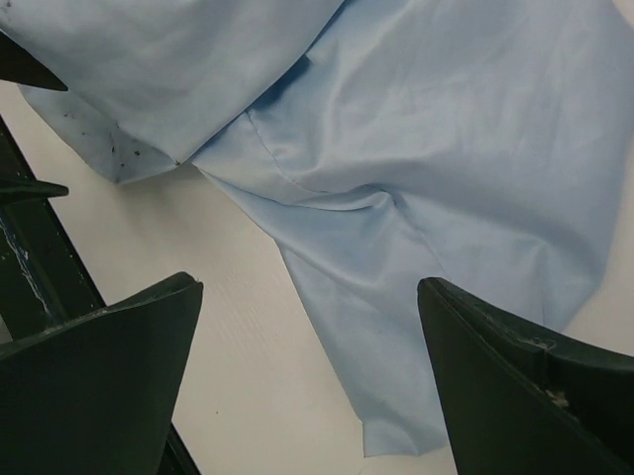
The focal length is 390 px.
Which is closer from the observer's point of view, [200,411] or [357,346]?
[357,346]

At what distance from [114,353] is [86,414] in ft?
0.044

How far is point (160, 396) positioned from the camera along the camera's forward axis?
0.370 ft

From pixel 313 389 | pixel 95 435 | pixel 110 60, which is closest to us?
pixel 95 435

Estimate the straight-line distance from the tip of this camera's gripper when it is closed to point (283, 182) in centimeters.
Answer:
10.5

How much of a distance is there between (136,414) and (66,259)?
0.369m

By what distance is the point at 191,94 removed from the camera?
26.0cm

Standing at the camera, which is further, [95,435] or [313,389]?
[313,389]

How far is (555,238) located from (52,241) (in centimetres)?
45.8

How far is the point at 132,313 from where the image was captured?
0.325 ft

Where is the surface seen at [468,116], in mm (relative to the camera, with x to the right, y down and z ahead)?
(84, -65, 211)

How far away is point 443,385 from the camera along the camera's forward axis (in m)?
0.121

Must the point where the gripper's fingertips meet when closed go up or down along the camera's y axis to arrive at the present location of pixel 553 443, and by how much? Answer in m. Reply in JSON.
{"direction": "down", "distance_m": 0.018}

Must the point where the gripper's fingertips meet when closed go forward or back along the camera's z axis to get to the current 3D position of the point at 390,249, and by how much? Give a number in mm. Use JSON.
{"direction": "forward", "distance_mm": 93}

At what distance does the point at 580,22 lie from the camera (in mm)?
226

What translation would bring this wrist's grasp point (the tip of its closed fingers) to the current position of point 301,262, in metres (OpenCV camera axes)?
(-0.007, 0.002, 0.129)

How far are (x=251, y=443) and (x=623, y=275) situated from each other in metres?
0.290

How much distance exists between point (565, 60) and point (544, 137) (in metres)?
0.050

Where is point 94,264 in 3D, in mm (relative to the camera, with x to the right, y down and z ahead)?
(-219, 30, 384)

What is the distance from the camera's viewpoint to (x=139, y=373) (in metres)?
0.099

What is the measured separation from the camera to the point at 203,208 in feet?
1.087

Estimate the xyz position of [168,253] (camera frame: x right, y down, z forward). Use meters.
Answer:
(-0.130, 0.017, 0.347)

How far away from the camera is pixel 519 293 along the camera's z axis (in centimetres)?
23.8

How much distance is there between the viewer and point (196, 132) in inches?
10.55

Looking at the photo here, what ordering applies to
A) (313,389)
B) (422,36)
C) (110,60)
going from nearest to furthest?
(422,36) < (110,60) < (313,389)

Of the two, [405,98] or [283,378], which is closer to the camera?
[405,98]

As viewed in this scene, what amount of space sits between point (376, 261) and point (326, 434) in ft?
0.478
